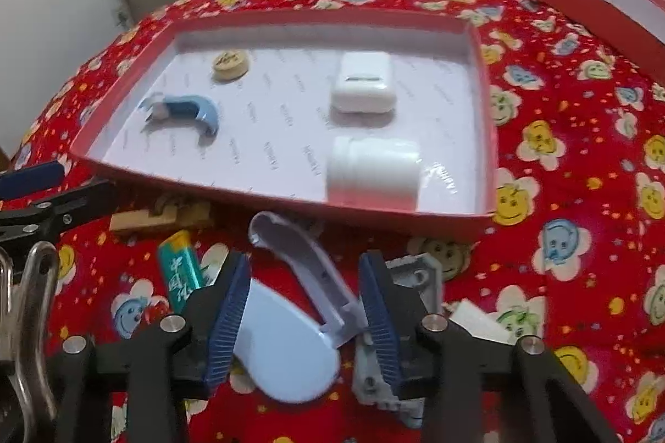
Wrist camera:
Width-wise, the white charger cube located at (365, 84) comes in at 4 cm.
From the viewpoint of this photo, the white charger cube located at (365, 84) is 21 cm away.
